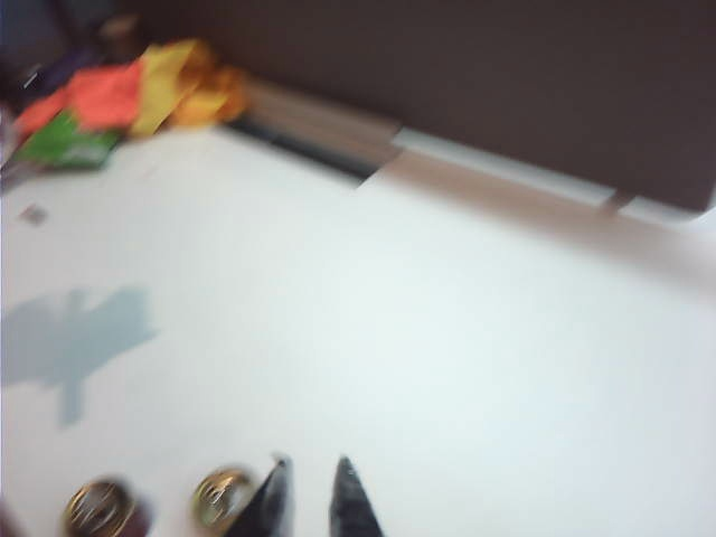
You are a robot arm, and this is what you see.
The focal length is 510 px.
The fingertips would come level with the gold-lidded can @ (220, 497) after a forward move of 18.0 cm.
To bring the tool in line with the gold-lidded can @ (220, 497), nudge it left.
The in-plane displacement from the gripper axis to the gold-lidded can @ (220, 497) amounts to 10.6 cm left and 27.7 cm down.
